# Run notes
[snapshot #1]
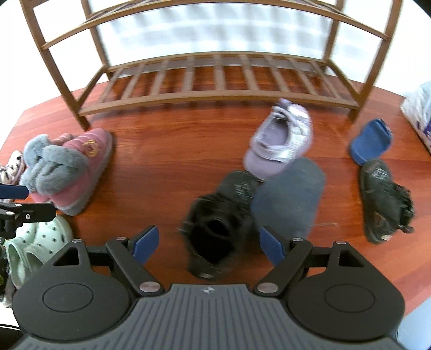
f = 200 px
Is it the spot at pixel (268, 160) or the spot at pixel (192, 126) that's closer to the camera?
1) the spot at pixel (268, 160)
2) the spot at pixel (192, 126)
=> 1
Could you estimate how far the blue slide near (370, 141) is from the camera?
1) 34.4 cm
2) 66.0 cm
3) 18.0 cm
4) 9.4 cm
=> 1
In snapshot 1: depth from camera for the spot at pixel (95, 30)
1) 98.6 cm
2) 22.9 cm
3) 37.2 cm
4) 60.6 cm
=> 3
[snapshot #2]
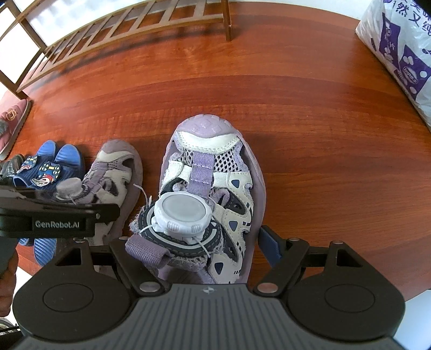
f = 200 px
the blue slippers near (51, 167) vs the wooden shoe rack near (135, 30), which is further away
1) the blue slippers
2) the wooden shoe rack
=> 2
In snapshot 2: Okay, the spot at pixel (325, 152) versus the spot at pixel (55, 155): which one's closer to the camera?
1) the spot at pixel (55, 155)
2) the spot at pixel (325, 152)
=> 2
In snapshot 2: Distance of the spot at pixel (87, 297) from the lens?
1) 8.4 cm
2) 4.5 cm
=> 2
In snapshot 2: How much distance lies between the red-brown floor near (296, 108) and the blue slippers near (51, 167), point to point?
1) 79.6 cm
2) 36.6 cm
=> 2
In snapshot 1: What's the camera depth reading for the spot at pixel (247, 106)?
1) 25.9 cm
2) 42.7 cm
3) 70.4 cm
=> 2
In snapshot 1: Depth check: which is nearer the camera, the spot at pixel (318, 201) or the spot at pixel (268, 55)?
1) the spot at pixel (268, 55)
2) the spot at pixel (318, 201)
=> 2
